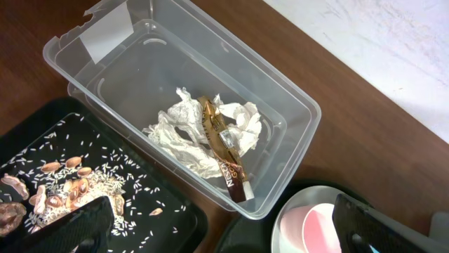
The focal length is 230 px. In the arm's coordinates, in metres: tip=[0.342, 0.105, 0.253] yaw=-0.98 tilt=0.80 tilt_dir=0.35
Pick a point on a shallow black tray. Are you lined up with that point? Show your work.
Shallow black tray: at (64, 118)
Going straight down, the gripper lands at: (180, 202)
Gap right in the picture ~ -0.175 m
Gap up in the picture ~ 0.113 m
Picture right, in the arm's axes = (cos(yaw), sin(yaw)) = (cos(-0.98), sin(-0.98)) = (0.557, -0.830)
Picture up, in the arm's axes = (-sin(yaw), cos(yaw)) = (0.830, 0.557)
Move = gap right * picture right + gap up * picture up = -0.175 * (0.557, -0.830) + 0.113 * (0.830, 0.557) = (-0.004, 0.208) m
Target = tip + move = (0.342, 0.105) + (-0.004, 0.208) = (0.338, 0.313) m
Distance to move = sqrt((-0.004)**2 + 0.208**2) = 0.208 m
Lined up (within 0.02 m)? 0.208 >= 0.02, so no
